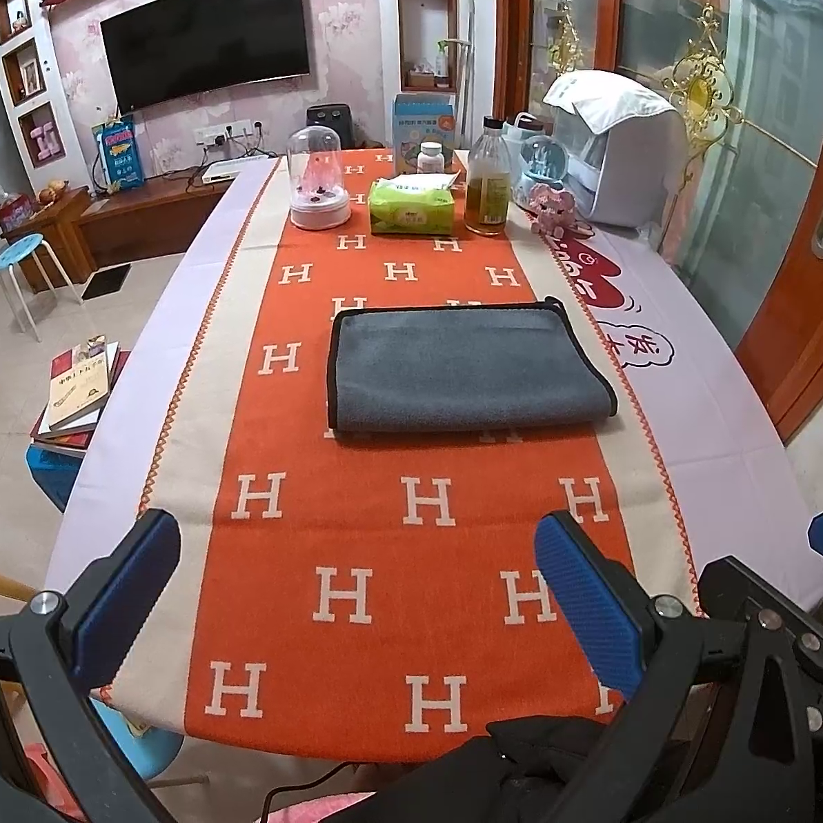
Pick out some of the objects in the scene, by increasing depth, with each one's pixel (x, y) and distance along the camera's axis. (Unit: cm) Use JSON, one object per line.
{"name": "orange table runner", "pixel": [376, 598], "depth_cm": 30.5}
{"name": "gray folded towel", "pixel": [468, 368], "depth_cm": 44.2}
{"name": "white appliance", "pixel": [626, 145], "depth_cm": 53.8}
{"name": "glass bottle", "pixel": [488, 192], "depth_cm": 59.0}
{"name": "green tissue box", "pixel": [394, 208], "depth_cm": 62.1}
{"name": "clear dome container", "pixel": [320, 199], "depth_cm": 66.4}
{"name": "book", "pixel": [72, 443], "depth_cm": 68.0}
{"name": "white plastic jar", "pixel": [430, 160], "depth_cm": 71.1}
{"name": "blue stool", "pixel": [56, 474], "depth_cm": 72.9}
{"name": "book", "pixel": [79, 383], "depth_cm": 73.6}
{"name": "white appliance", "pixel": [225, 170], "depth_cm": 193.8}

